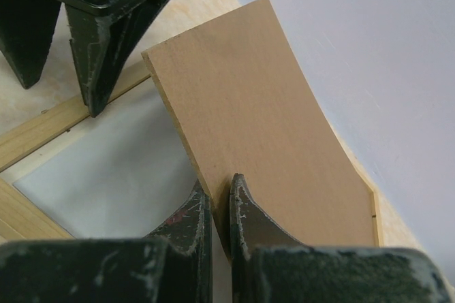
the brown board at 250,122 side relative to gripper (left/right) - right
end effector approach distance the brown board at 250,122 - 60 millimeters
